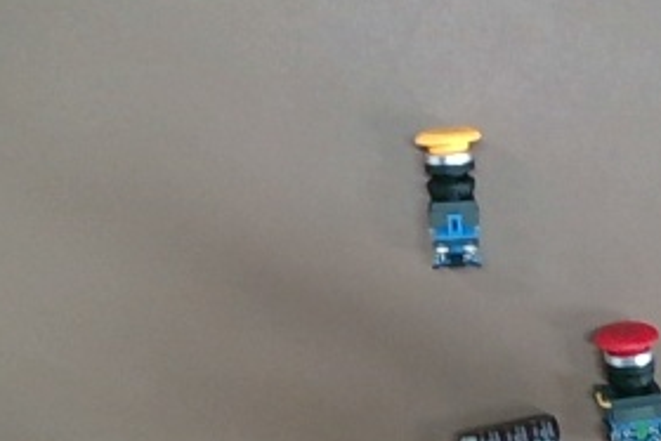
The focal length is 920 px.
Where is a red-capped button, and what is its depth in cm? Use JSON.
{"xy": [626, 338], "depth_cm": 54.5}
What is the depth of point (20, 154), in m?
0.57
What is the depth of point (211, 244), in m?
0.57
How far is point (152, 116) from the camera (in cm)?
56.3
